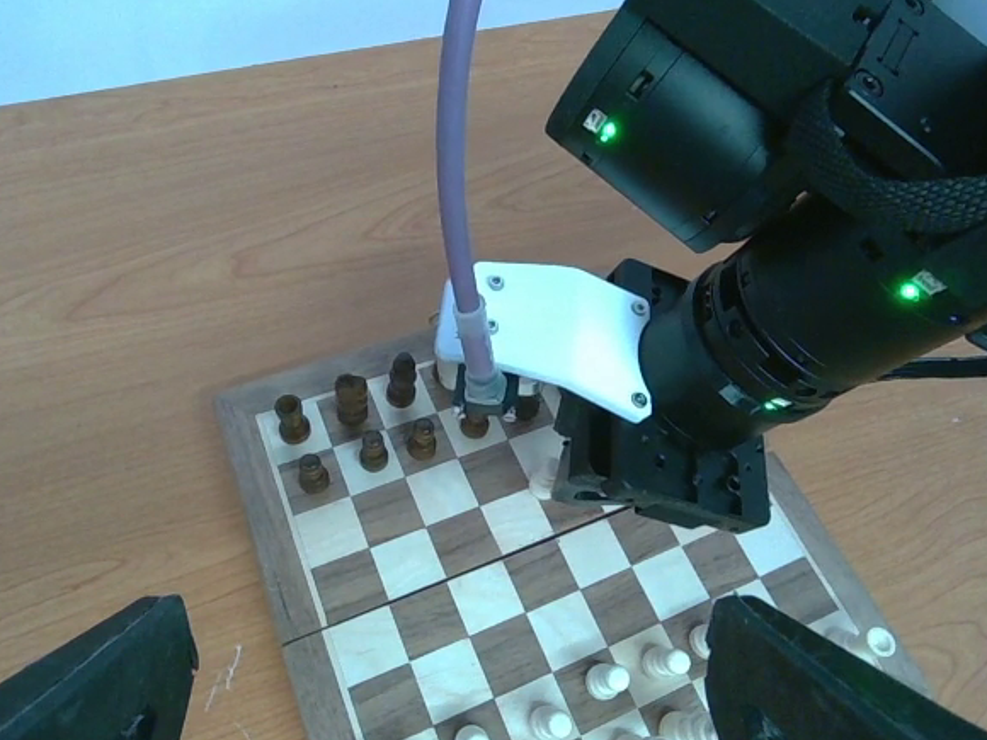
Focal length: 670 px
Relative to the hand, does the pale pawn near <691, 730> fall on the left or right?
right
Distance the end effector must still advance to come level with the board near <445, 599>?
About 183 mm along the axis.
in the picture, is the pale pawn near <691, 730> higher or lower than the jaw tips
In the picture, the pale pawn near <691, 730> appears lower than the jaw tips.
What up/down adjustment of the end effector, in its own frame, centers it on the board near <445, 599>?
In the gripper frame, the vertical correction needed to align with the board near <445, 599> is 156 mm down.
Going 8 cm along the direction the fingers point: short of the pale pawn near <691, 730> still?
yep
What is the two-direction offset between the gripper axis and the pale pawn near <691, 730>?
It's 113 mm to the right and 197 mm down in the gripper's frame.
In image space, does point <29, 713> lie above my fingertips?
Nope.
